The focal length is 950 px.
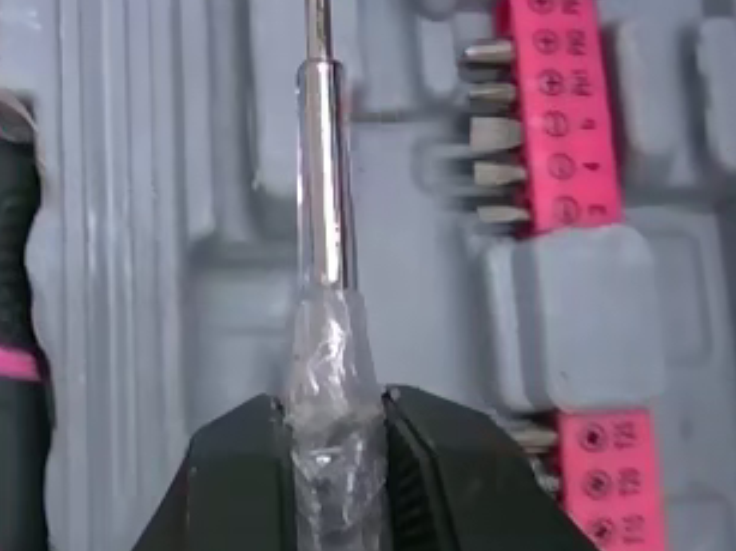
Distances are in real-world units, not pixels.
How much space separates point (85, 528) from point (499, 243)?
8.4 cm

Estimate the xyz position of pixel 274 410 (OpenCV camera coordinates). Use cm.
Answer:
(-1.0, 1.4, 9.5)

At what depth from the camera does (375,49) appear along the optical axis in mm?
173

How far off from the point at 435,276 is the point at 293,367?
7.4 cm

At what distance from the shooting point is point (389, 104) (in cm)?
17.2

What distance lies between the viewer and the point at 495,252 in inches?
6.49

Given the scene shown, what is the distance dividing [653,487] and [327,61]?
9.0cm

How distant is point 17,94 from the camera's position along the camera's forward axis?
15.7cm

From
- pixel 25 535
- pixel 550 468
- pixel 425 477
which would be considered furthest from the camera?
pixel 550 468

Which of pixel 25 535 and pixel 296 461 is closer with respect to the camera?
pixel 296 461

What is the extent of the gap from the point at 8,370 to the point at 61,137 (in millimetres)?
40

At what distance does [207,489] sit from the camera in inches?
2.91

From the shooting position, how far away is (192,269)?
6.19 inches

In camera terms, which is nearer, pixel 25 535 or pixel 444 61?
pixel 25 535

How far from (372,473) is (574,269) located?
82 mm

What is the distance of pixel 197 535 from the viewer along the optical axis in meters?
0.07

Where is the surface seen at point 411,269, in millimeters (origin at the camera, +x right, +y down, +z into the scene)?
(7, -1, 168)

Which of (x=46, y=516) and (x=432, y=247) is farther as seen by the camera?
(x=432, y=247)

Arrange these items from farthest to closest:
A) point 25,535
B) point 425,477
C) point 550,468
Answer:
point 550,468
point 25,535
point 425,477

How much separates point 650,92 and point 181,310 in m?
0.09

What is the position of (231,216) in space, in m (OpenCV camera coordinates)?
(-0.023, -0.010, 0.159)

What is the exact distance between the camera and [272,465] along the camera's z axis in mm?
79

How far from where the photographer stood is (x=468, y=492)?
0.07 meters
